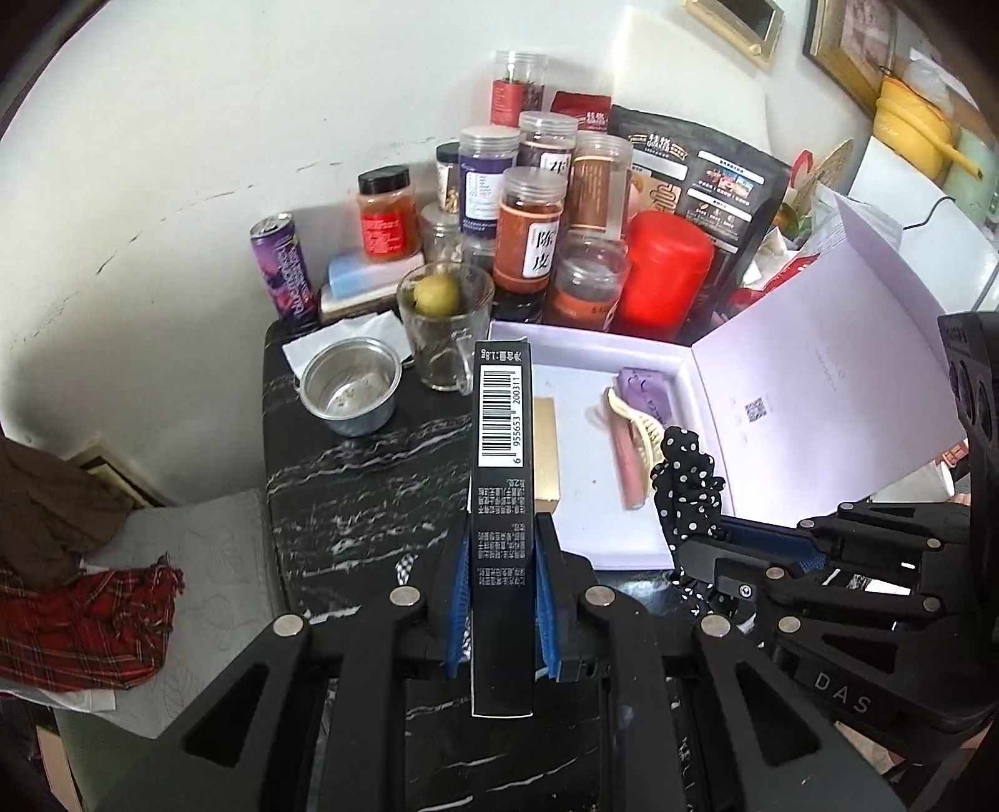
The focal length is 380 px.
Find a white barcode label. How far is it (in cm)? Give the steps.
Location: (501, 393)
Endpoints: (500, 365), (500, 466)
Size in the image = 466 - 365 = 101 px
Physical size ≈ 3.1 cm
Depth = focal length * physical size / size in the image = 380 * 3.1 / 101 = 11.7 cm
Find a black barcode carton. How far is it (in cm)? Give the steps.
Location: (501, 542)
Endpoints: (471, 529), (532, 529)
Size in the image = 532 - 471 = 61 px
Physical size ≈ 1.7 cm
Depth = focal length * physical size / size in the image = 380 * 1.7 / 61 = 10.6 cm
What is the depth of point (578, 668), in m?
0.07
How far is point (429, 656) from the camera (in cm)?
6.5
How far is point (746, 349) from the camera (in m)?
0.31
